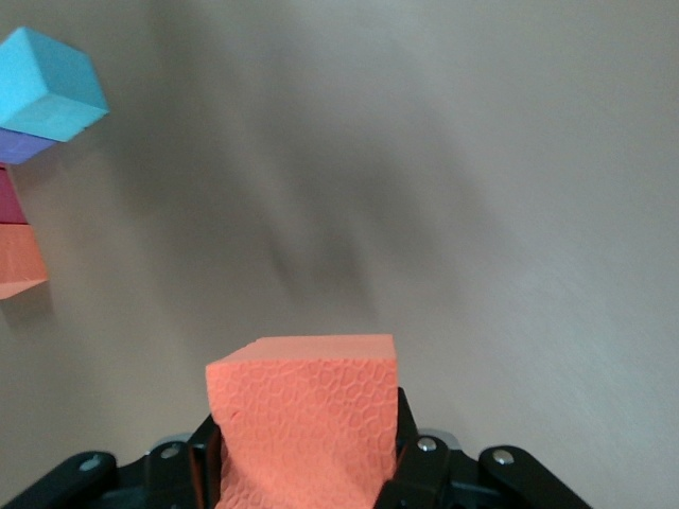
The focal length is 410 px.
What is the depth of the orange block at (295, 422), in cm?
13.0
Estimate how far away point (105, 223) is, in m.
0.382
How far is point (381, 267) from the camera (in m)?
0.307
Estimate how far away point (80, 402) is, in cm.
40.1
